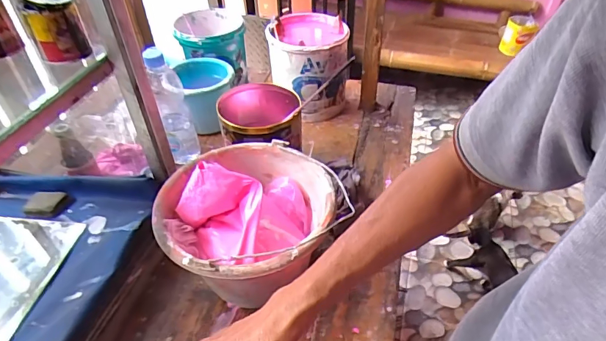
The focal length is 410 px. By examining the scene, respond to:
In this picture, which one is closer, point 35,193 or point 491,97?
point 491,97

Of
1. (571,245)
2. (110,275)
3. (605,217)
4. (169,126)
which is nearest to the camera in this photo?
(605,217)

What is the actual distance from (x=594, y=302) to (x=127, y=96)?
1.901 ft

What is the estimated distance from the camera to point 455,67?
2.141 metres

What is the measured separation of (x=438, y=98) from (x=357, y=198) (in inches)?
73.23

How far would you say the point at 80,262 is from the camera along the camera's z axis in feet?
2.155

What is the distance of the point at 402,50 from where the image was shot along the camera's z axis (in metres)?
2.167

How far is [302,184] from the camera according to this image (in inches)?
26.15

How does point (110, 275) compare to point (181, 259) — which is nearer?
point (181, 259)

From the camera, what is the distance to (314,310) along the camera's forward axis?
1.133ft

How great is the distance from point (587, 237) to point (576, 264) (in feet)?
0.067

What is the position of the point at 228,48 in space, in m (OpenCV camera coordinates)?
(-0.171, -0.287, 1.017)

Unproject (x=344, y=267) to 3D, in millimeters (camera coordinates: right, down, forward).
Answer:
(37, 84, 354)

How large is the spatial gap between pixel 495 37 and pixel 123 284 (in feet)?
7.906

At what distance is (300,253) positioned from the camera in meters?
0.512

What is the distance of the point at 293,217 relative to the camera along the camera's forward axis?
0.667 meters

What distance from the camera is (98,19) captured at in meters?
0.533

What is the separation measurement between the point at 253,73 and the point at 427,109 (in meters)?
1.493

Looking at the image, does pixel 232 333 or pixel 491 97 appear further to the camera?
pixel 232 333

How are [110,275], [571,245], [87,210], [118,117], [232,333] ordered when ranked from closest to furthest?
[571,245]
[232,333]
[110,275]
[87,210]
[118,117]

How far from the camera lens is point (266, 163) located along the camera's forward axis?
69.0 centimetres

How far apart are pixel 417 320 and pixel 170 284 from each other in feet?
3.289

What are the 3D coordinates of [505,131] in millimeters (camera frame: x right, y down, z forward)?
(155, -30, 307)
